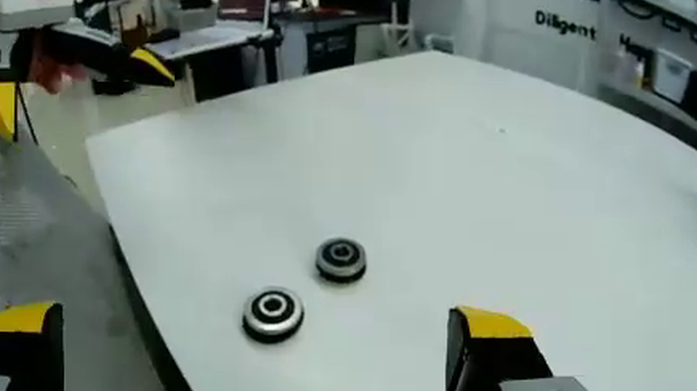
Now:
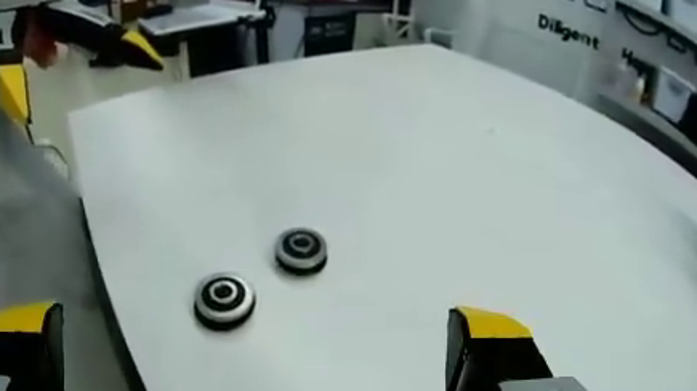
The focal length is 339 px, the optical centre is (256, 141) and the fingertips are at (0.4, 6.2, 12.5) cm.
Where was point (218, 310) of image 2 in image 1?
[269, 323]
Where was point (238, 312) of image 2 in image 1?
[288, 324]
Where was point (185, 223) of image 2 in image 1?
[221, 243]
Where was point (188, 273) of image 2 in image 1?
[233, 290]
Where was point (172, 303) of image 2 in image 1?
[220, 320]
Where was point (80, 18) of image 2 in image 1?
[86, 39]
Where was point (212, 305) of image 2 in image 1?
[262, 319]
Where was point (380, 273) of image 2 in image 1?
[415, 276]
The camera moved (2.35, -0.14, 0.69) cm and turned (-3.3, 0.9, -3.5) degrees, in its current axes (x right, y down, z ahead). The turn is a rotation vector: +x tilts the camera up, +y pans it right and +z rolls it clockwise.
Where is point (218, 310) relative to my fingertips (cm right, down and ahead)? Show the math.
Match in image 1: (269, 323)
Lens distortion: too large to triangulate
Depth by eye ~ 20.7 cm
Right of the camera ~ -2.5 cm
Down from the camera ~ 11.3 cm
From the fingertips = (right, down, depth) - fingertips = (-2.5, 11.3, 20.7) - (0.4, 6.2, 12.5) = (-2.9, 5.1, 8.2) cm
Between the fingers? no
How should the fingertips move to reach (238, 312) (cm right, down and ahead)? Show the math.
Match in image 1: (288, 324)
Lens distortion: too large to triangulate
Depth by eye ~ 20.8 cm
Right of the camera ~ -1.2 cm
Down from the camera ~ 11.5 cm
From the fingertips = (right, down, depth) - fingertips = (-1.2, 11.5, 20.8) - (0.4, 6.2, 12.5) = (-1.6, 5.3, 8.3) cm
Between the fingers? no
